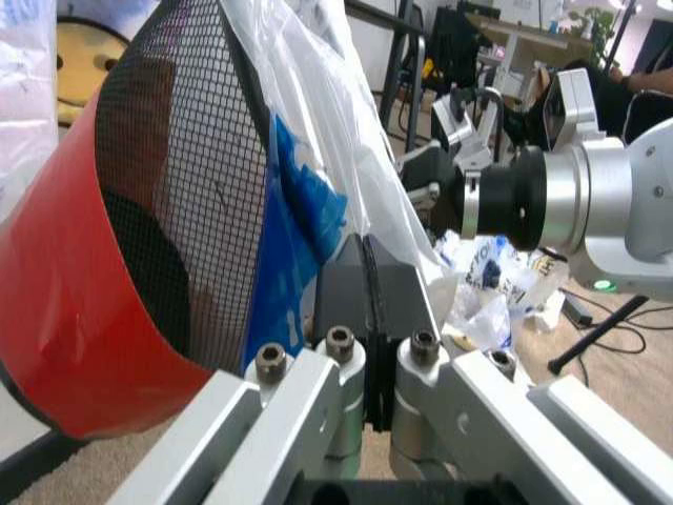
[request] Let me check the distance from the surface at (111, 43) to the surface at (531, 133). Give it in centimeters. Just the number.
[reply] 261.8
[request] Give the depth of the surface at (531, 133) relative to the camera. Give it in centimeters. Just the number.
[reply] 238.5
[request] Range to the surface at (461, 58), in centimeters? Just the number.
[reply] 363.2
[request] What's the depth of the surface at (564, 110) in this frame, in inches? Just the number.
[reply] 12.6
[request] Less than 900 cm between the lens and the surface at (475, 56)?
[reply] Yes.
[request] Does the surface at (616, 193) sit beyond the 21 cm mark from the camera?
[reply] Yes.
